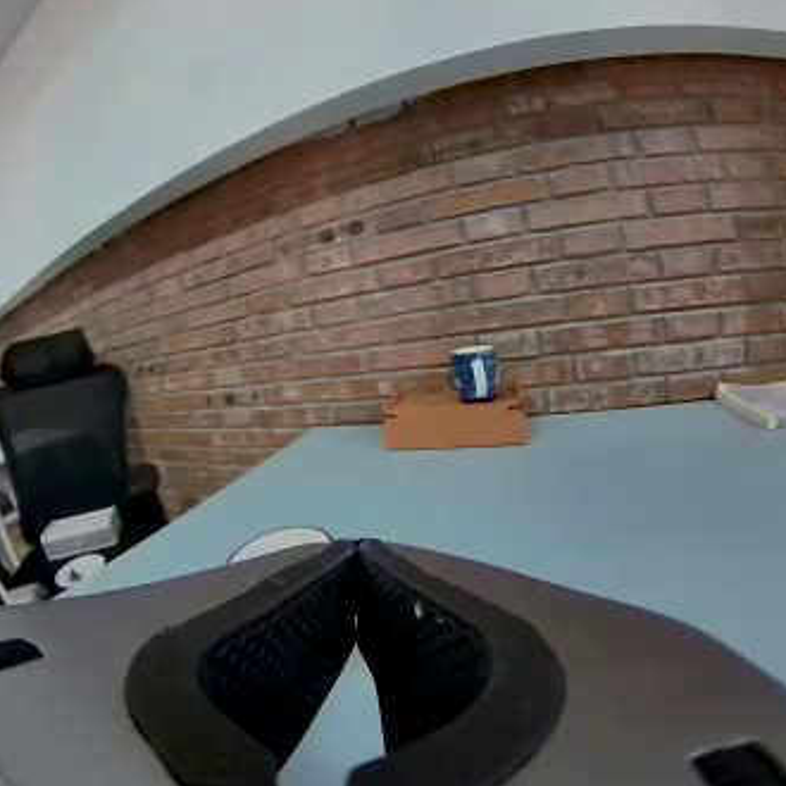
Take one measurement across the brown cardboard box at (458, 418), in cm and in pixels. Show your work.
Actual span ≈ 23.4 cm
Edge pixels: (384, 421), (524, 417)
Span in pixels = sqrt((524 - 384)^2 + (421 - 417)^2) = 140 px
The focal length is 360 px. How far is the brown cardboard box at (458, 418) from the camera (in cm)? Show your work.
Distance from the camera = focal length * actual span / span in pixels = 360 * 23.4 / 140 = 60.2 cm
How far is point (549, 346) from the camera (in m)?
0.64
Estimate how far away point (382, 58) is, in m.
0.52
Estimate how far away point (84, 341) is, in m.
1.09
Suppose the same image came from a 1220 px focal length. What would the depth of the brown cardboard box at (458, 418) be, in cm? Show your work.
Distance from the camera = focal length * actual span / span in pixels = 1220 * 23.4 / 140 = 203.9 cm
